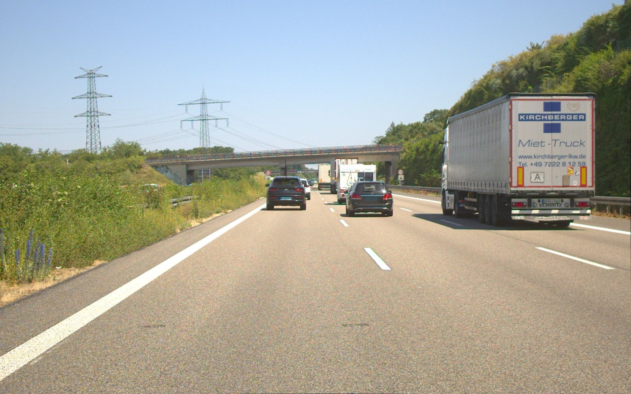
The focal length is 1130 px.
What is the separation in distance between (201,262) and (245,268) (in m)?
1.89

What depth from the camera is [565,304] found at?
45.5 ft

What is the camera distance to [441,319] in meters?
12.3

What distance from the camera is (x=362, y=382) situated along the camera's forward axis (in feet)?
28.3

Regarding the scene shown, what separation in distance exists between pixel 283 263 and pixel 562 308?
24.9 feet

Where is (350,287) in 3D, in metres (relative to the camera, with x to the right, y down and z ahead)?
(0.53, 1.34, 16.02)

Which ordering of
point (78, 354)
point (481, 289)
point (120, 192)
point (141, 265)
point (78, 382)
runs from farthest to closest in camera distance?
point (120, 192) > point (141, 265) > point (481, 289) > point (78, 354) > point (78, 382)

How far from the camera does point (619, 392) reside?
8078 mm

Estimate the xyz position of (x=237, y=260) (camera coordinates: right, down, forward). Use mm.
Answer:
(-1414, 1255, 20923)

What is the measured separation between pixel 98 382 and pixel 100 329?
2958 millimetres

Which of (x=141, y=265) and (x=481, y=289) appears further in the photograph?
(x=141, y=265)

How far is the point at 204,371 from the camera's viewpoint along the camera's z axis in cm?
894

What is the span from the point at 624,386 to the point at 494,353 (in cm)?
175

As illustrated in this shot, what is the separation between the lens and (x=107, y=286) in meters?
16.0

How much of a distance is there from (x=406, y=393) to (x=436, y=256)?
1441cm

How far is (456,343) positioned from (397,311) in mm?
2566

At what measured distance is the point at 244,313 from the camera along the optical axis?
42.5 ft

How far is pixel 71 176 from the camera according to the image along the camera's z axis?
82.7 ft

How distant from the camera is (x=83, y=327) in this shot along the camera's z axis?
11642 mm

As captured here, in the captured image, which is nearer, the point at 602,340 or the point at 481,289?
the point at 602,340

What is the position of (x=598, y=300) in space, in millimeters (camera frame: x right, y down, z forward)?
(3621, 1363, 14309)

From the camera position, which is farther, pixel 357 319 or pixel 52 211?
pixel 52 211

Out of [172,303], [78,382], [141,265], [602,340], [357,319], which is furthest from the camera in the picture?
[141,265]
